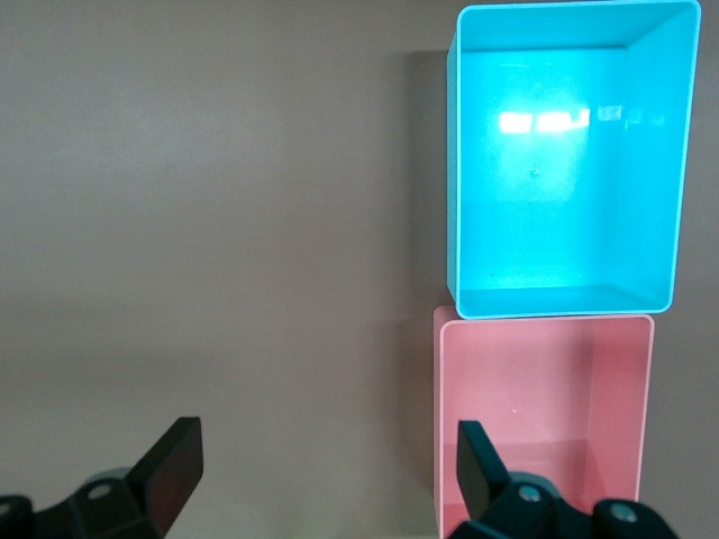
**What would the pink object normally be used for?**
Storing or holding small items

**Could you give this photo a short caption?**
Two empty containers beside a robot gripper

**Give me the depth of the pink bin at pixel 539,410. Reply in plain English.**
I'd say 599 mm.

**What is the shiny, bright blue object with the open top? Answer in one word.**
Bin

